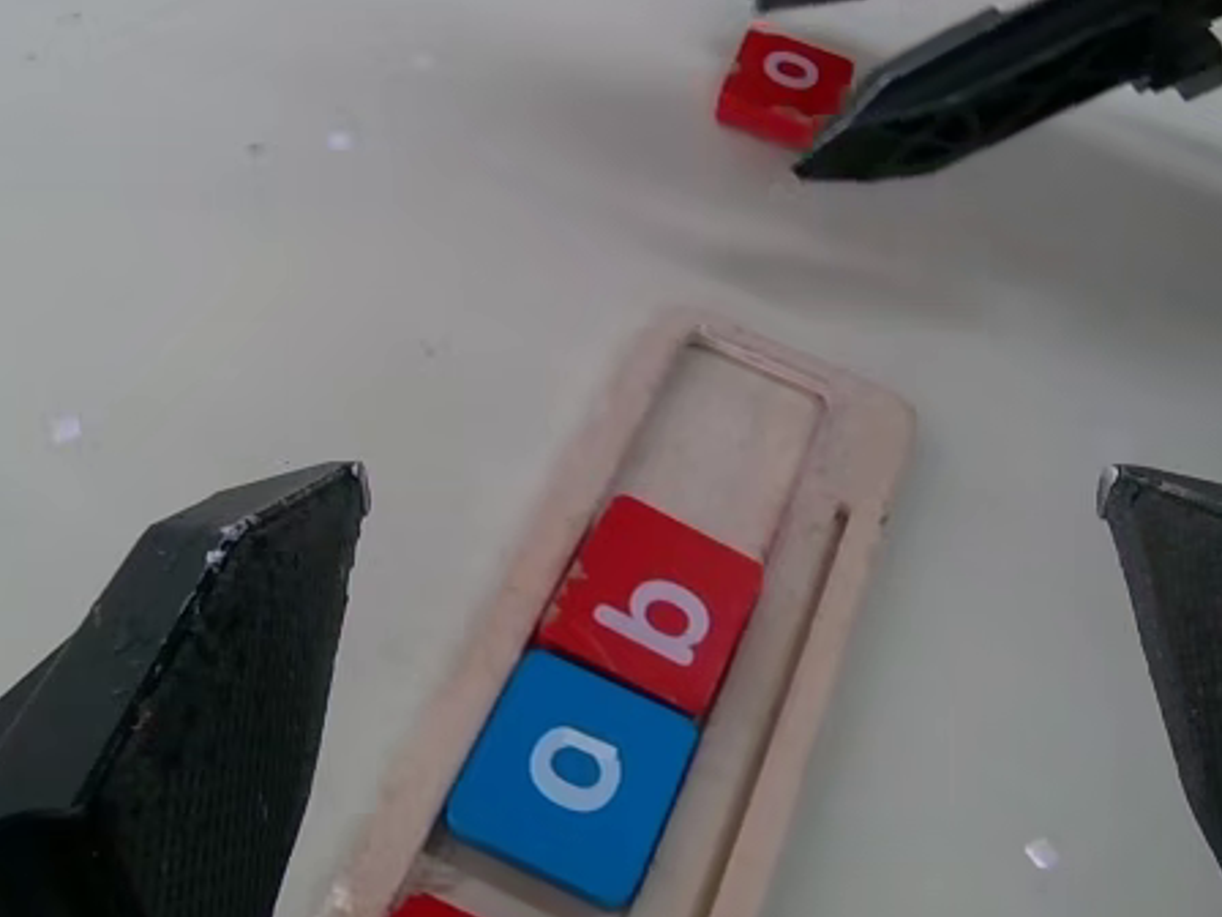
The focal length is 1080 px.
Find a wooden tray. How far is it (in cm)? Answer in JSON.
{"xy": [721, 427], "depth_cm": 21.5}
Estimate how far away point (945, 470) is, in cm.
22.0
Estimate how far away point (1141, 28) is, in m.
0.20
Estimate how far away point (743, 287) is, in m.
0.24
